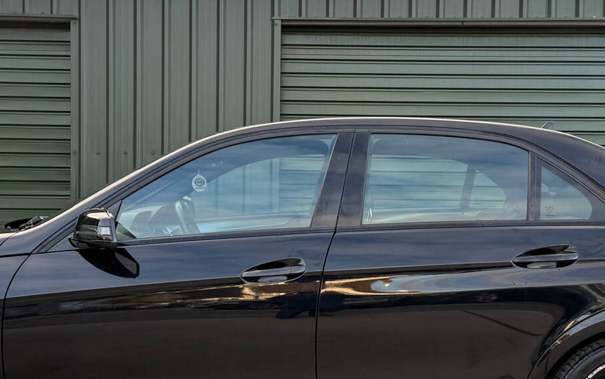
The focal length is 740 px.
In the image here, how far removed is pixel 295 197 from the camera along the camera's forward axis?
3168 millimetres

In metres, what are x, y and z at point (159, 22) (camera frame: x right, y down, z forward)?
(-1.29, -1.50, 6.61)

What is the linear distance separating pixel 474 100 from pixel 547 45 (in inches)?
32.7

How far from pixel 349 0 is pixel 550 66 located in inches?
76.7

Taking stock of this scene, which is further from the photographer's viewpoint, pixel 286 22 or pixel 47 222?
pixel 286 22

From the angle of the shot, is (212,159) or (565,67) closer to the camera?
(212,159)

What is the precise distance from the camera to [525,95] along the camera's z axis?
6.85 m

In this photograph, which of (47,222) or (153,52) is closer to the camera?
(47,222)

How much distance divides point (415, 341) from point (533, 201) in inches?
30.9

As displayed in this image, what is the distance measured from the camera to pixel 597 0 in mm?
6644

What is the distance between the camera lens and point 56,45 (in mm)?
6740

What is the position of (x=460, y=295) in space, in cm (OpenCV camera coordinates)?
(63, 43, 297)

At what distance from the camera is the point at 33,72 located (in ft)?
22.1

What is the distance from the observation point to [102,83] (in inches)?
260

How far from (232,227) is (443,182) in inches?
36.4

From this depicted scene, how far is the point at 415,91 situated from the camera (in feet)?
22.4

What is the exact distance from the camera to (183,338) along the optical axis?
2.97 m

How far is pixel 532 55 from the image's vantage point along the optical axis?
22.3ft

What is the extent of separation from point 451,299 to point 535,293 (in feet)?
1.11

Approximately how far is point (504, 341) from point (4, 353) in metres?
2.04

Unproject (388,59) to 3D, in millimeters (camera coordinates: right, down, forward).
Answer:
(787, -1189, 6805)
